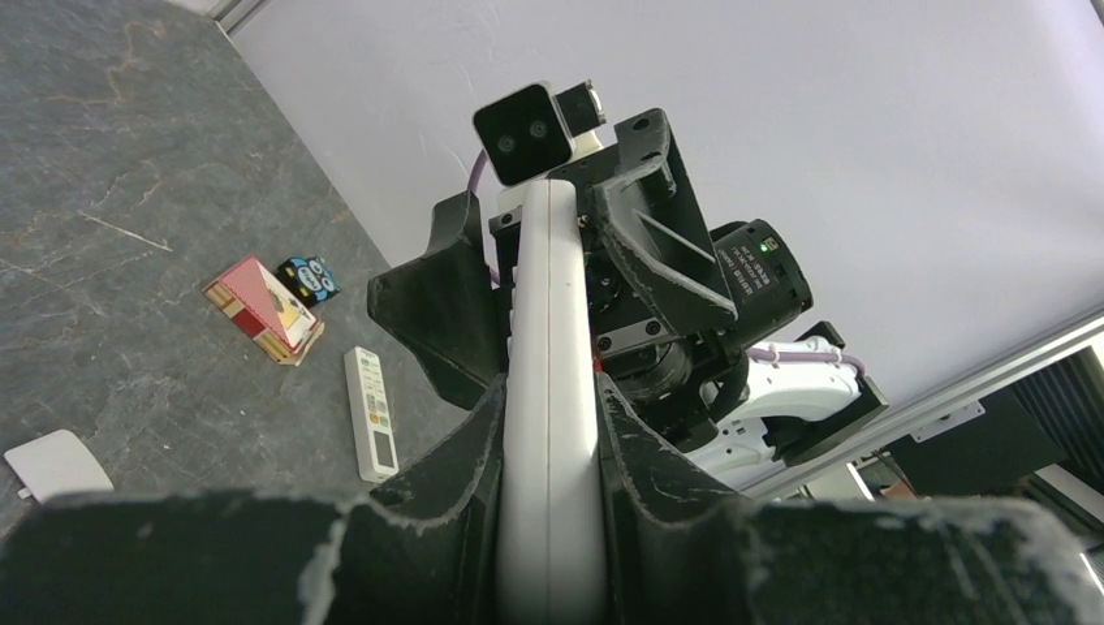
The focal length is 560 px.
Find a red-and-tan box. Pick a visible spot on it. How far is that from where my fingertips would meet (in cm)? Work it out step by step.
Where the fingertips would meet: pixel (553, 384), depth ≈ 14.9 cm
Red-and-tan box: pixel (263, 305), depth ≈ 51.1 cm
Forward = object depth - fingertip depth = 51.1 - 14.9 = 36.2 cm
Right of the fingertips ≈ -27.0 cm
Down from the fingertips ≈ -2.7 cm
Straight-line distance = √(forward² + right² + down²) = √(36.2² + (-27.0)² + (-2.7)²) = 45.2 cm
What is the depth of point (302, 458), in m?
0.481
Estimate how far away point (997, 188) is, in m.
0.729
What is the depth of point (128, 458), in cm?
35.6
